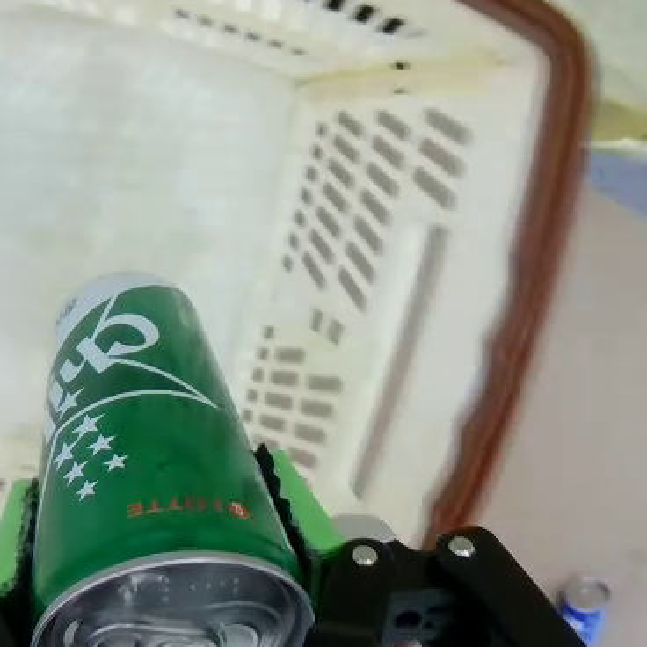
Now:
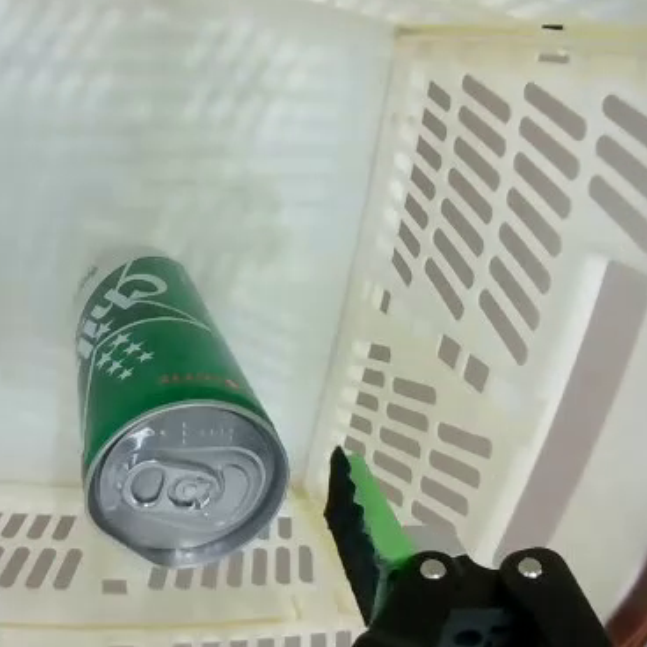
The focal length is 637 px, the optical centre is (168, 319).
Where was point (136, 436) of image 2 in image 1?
moved
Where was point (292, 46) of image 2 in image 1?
[214, 87]
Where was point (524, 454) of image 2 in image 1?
[365, 382]
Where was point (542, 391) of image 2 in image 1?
[377, 330]
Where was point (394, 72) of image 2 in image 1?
[294, 114]
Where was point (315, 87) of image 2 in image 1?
[229, 120]
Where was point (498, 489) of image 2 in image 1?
[348, 418]
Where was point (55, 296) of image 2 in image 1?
[7, 265]
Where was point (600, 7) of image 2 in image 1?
[414, 41]
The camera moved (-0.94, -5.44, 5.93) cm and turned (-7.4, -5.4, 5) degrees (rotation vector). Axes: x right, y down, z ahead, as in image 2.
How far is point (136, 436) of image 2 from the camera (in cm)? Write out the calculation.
Match in image 1: it moved, so can't triangulate
Depth by eye ≈ 15.0 cm
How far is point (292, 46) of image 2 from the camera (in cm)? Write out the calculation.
Match in image 1: (214, 87)
Lens distortion: too large to triangulate
Depth by eye ≈ 24.0 cm
